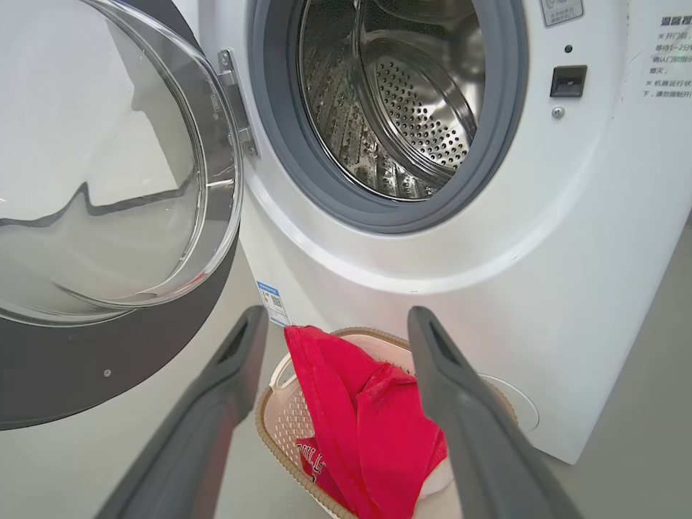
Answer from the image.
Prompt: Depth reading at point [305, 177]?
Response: 19.9 inches

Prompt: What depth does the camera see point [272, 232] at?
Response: 23.0 inches

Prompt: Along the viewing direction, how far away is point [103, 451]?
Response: 21.9 inches

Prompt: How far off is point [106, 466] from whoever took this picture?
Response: 20.8 inches

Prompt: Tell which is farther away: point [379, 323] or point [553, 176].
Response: Point [379, 323]

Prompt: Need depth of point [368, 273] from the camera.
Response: 20.2 inches

